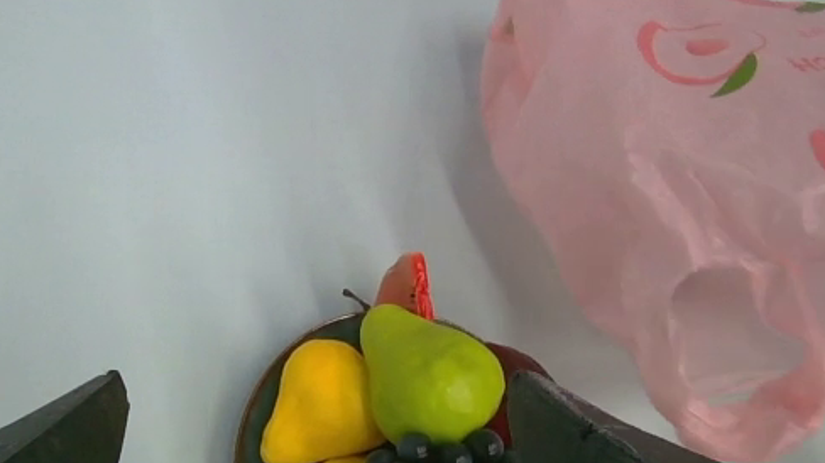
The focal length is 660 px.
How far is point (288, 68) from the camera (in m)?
0.559
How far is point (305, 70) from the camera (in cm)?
56.1
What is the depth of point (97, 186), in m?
0.485
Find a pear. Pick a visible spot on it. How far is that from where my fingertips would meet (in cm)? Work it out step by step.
Where the fingertips would meet: at (313, 389), depth ≈ 14.9 cm
Pear: at (433, 379), depth ≈ 33.8 cm
Forward = object depth - fingertip depth = 33.8 - 14.9 = 18.9 cm
Right of the fingertips ≈ 5.9 cm
Down from the fingertips ≈ 1.7 cm
Distance = √(forward² + right² + down²) = √(18.9² + 5.9² + 1.7²) = 19.9 cm
